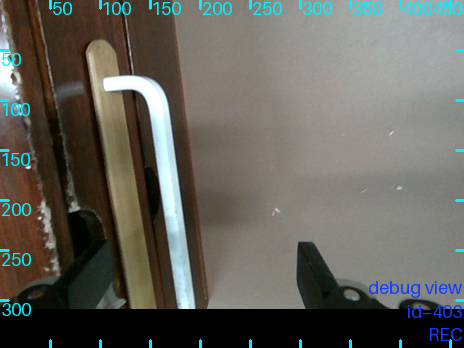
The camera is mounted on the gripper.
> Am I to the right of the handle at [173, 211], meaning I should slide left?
yes
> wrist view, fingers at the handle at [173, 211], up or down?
Up, toward the handle at [173, 211].
